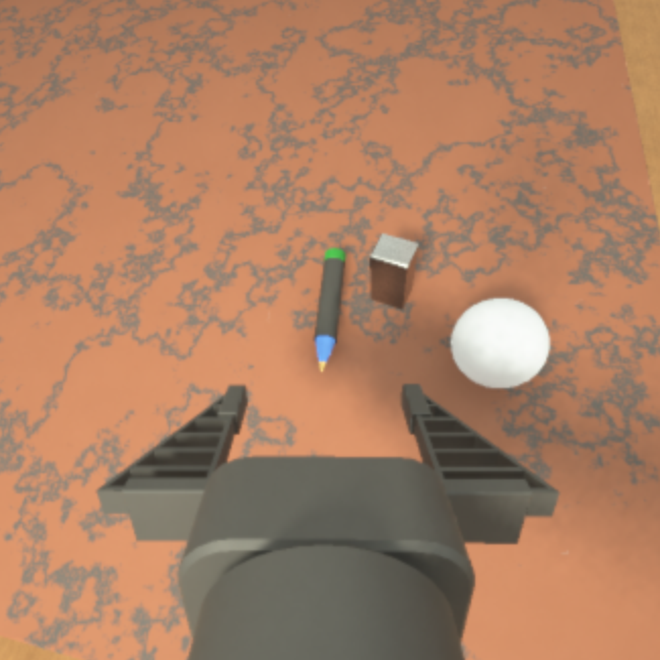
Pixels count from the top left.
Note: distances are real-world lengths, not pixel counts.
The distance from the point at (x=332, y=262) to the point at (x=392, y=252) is 6.2 centimetres.
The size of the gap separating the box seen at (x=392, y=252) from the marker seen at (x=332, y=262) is 2.2 centimetres.
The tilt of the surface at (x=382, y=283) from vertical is 0°.
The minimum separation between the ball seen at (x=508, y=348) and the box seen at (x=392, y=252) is 4.3 centimetres.
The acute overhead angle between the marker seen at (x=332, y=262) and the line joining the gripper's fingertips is 83°.
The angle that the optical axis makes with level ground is 61°.
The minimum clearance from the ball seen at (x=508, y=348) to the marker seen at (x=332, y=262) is 7.9 centimetres.
